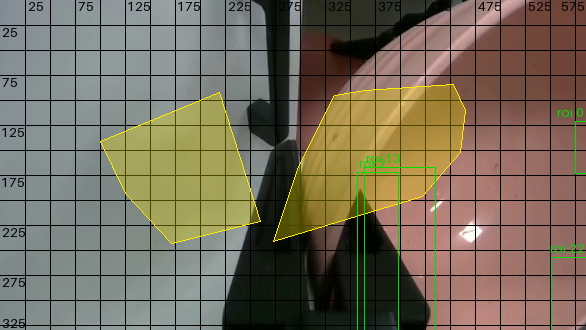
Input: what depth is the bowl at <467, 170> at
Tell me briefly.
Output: 172 mm from the camera.
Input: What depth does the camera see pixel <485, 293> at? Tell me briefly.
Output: 167 mm or so.
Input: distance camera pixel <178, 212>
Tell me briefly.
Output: About 176 mm.
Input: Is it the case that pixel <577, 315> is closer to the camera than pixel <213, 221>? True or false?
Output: True.
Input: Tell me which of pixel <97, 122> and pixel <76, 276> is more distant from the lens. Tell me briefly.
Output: Probably pixel <76, 276>.
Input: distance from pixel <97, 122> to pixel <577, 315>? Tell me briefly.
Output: Just about 216 mm.
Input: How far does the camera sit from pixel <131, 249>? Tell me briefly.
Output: Somewhere near 163 mm.
